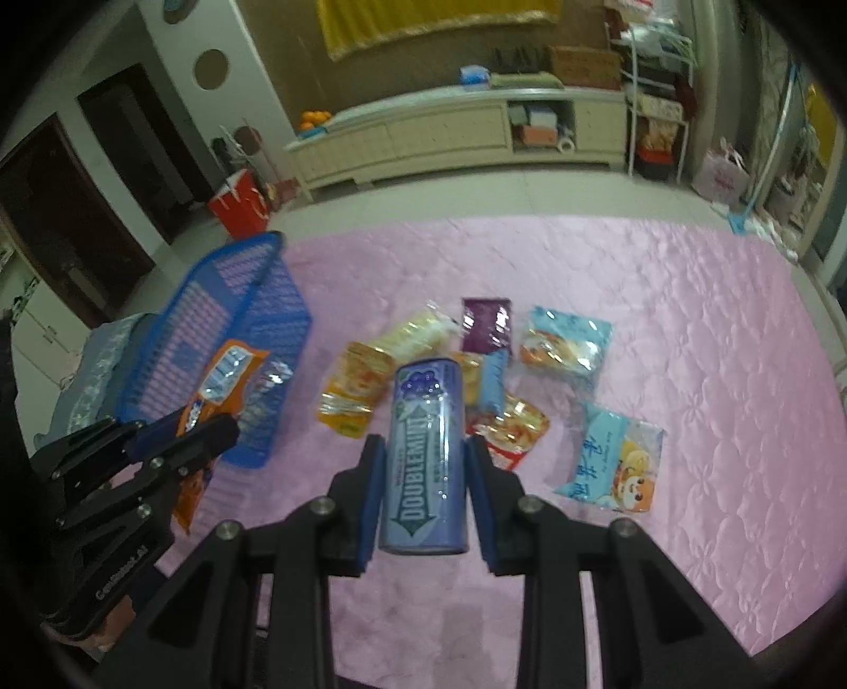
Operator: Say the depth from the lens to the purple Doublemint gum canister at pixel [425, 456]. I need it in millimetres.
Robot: 109
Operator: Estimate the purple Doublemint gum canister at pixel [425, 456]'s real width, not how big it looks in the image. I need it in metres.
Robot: 0.028
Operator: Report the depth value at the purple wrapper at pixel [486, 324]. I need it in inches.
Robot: 13.0
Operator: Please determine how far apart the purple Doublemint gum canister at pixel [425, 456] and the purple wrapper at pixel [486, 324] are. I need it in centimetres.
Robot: 23.9
